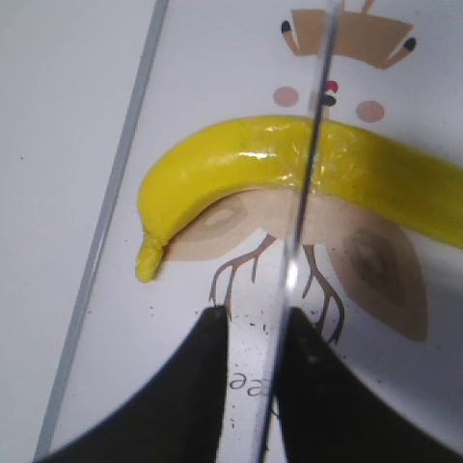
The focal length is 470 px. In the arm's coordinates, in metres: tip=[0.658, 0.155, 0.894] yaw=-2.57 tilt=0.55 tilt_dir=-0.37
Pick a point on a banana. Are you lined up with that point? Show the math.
Banana: at (337, 188)
Where the gripper would land: (327, 305)
Offset right in the image: about 0.008 m
Offset up in the image: about 0.052 m
Image right, in the arm's axes = (cos(yaw), sin(yaw)) = (cos(-2.57), sin(-2.57)) = (-0.841, -0.541)
Image up, in the arm's axes = (-sin(yaw), cos(yaw)) = (0.541, -0.841)
Move = offset right * image right + offset up * image up = 0.008 * (-0.841, -0.541) + 0.052 * (0.541, -0.841) = (0.021, -0.048) m
New position = tip + move = (0.658, 0.155) + (0.021, -0.048) = (0.679, 0.107) m
Length of the move = sqrt(0.021^2 + (-0.048)^2) = 0.052 m
Lined up (within 0.02 m)? 0.052 >= 0.02, so no
